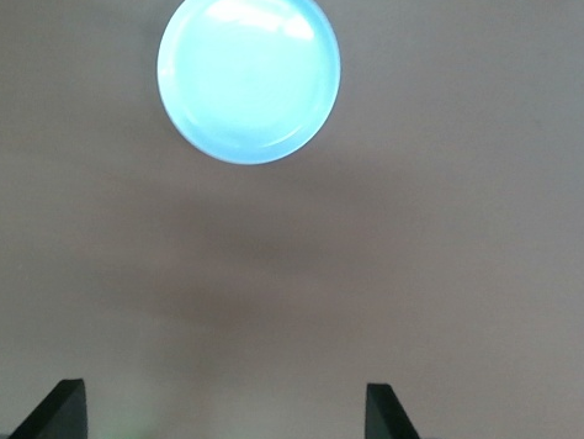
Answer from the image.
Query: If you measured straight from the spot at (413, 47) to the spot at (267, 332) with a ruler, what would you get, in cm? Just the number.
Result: 37.3
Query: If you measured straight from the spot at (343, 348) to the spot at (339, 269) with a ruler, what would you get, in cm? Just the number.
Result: 11.4
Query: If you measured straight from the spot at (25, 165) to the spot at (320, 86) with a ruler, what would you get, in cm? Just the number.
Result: 33.8
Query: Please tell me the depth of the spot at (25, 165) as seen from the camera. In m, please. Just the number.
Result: 0.514
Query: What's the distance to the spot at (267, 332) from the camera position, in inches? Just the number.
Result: 23.9
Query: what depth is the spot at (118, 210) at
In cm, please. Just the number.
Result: 54.0
